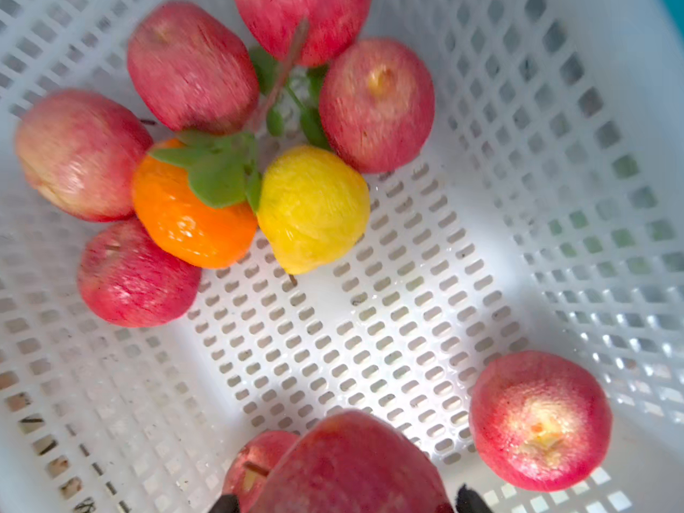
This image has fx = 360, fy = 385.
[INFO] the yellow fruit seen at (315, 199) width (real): 2.0 in
